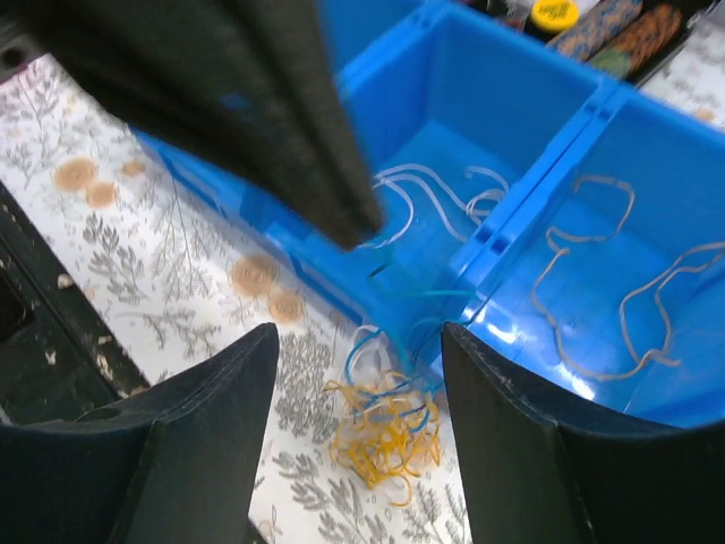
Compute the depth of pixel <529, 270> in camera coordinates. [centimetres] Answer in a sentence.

Along the camera's viewing axis, pixel <529, 270> is 36.9 centimeters out.

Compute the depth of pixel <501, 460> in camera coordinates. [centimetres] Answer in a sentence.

Along the camera's viewing axis, pixel <501, 460> is 8.5 centimeters out.

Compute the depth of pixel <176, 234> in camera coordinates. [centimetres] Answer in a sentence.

Along the camera's viewing axis, pixel <176, 234> is 39.2 centimeters out.

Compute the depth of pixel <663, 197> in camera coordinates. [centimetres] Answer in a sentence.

Along the camera's viewing axis, pixel <663, 197> is 33.9 centimeters out.

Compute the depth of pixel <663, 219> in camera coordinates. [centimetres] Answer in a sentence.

Along the camera's viewing axis, pixel <663, 219> is 35.1 centimeters out.

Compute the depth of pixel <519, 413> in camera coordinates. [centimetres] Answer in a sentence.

Along the camera's viewing axis, pixel <519, 413> is 7.6 centimeters out.

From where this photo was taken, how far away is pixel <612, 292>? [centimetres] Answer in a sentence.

Seen from the camera, pixel <612, 292> lies at a depth of 36.0 centimeters.

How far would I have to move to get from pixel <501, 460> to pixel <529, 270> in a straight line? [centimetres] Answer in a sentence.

Pixel <501, 460> and pixel <529, 270> sit about 30.8 centimeters from each other.

